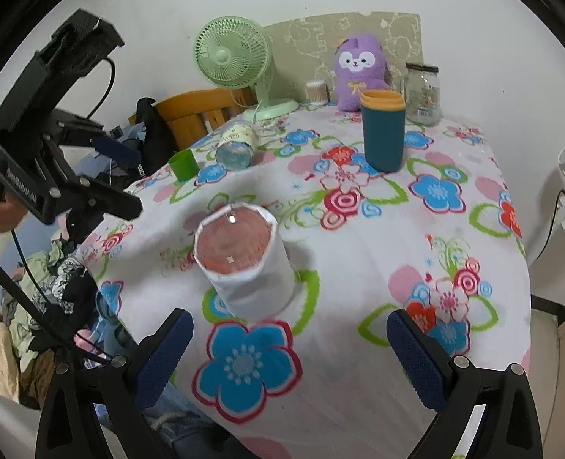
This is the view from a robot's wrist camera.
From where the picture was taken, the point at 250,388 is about 14 centimetres away.
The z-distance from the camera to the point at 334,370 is 14 centimetres.
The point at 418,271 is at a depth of 18 centimetres.
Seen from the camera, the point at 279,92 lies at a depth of 69 centimetres.
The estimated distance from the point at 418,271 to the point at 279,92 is 72 centimetres.
